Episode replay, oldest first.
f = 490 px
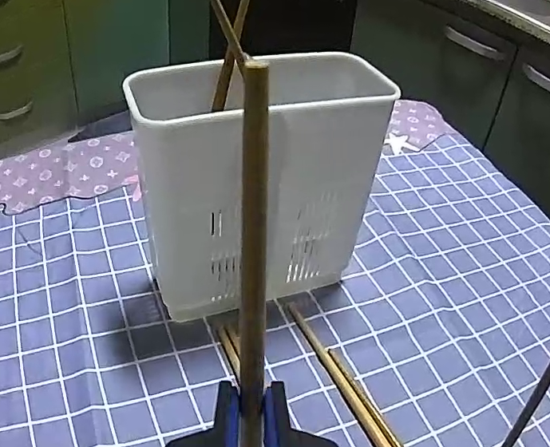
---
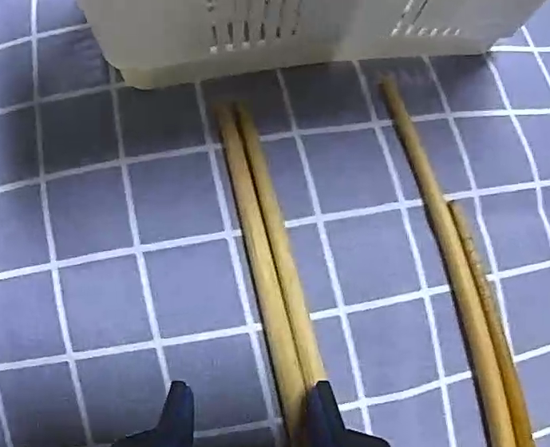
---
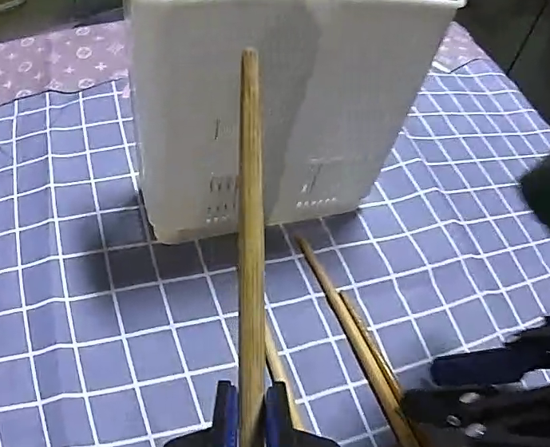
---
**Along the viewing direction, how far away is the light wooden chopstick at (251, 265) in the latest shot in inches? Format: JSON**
{"estimate_in": 5.0}

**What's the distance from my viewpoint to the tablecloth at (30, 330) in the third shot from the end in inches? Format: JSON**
{"estimate_in": 12.2}

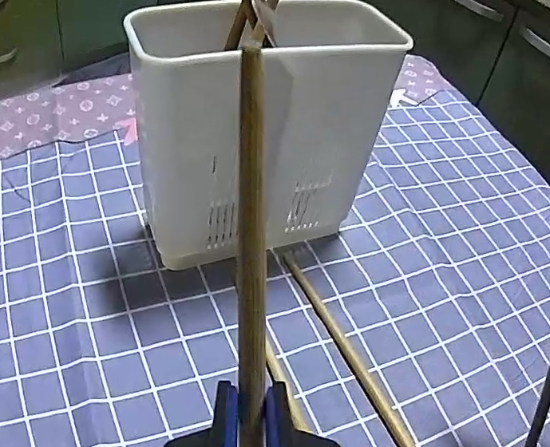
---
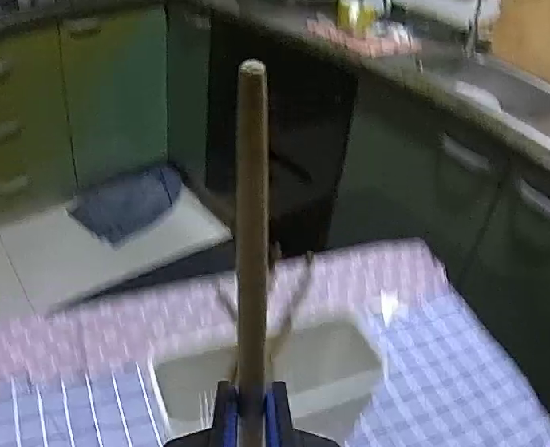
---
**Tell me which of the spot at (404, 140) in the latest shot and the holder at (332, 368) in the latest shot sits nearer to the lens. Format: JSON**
{"estimate": "holder at (332, 368) in the latest shot"}

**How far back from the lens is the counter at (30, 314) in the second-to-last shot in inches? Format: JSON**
{"estimate_in": 11.2}

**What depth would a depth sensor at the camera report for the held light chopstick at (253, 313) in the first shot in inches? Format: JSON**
{"estimate_in": 4.7}

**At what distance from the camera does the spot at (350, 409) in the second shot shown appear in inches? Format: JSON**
{"estimate_in": 5.3}

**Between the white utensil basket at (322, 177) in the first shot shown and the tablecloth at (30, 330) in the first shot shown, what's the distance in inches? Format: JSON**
{"estimate_in": 8.9}

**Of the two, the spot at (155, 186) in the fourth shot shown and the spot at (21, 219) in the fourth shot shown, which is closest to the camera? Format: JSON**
{"estimate": "spot at (155, 186) in the fourth shot shown"}

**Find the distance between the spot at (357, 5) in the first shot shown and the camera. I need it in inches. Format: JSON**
{"estimate_in": 41.7}

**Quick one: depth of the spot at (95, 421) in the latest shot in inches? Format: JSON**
{"estimate_in": 16.0}

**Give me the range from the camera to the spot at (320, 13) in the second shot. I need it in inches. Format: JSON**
{"estimate_in": 4.9}

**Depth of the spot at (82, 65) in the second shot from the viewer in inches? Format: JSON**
{"estimate_in": 5.9}

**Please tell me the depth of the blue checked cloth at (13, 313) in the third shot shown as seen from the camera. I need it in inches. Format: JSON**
{"estimate_in": 9.4}

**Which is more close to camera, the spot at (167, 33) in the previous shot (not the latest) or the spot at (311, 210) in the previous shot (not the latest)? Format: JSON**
{"estimate": "spot at (167, 33) in the previous shot (not the latest)"}

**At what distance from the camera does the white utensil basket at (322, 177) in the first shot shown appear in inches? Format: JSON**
{"estimate_in": 11.1}

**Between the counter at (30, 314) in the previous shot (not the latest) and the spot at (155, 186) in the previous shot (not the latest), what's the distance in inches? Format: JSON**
{"estimate_in": 4.8}

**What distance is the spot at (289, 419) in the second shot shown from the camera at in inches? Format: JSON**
{"estimate_in": 5.1}

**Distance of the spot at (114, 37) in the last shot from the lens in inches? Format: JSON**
{"estimate_in": 61.4}

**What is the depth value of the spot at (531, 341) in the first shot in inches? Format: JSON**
{"estimate_in": 13.5}

